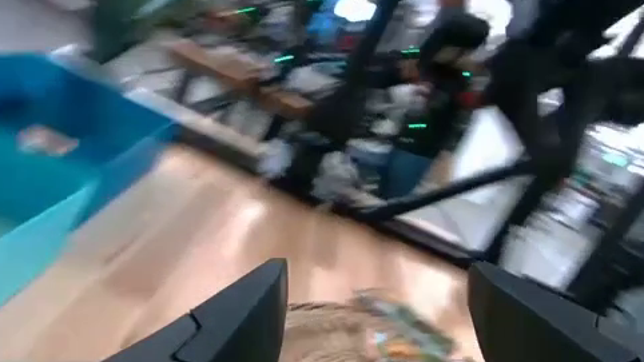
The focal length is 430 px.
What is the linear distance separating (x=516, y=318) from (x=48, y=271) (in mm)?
356

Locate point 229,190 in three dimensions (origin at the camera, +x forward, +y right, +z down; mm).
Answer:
(636, -133, 14)

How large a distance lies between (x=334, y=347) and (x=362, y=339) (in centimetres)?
4.1

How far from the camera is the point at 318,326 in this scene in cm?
41.9

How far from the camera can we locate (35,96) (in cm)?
58.5

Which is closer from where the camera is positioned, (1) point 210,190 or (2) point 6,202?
(2) point 6,202

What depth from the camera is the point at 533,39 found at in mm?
318

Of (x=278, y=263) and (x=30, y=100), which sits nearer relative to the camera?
(x=278, y=263)

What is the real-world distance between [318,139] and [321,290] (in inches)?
11.17

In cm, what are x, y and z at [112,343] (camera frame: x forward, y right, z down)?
(29.8, -14.3, 11.2)

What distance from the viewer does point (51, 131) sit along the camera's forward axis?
558 mm

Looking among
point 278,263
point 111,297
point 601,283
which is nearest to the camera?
point 278,263

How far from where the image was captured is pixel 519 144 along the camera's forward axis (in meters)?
0.324

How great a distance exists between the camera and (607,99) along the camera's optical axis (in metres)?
0.326

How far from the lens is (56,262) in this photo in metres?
0.347

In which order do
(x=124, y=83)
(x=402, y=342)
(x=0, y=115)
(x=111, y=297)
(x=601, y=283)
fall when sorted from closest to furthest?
1. (x=111, y=297)
2. (x=402, y=342)
3. (x=0, y=115)
4. (x=124, y=83)
5. (x=601, y=283)

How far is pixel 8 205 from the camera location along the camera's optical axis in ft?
1.182

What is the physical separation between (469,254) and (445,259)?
52 mm

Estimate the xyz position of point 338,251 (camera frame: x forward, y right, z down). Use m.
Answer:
(0.611, 0.024, 0.101)

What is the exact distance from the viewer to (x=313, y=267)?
1.750 feet

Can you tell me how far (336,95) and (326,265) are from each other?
10.31 inches

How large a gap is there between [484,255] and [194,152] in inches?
21.61

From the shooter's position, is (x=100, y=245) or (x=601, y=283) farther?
(x=601, y=283)
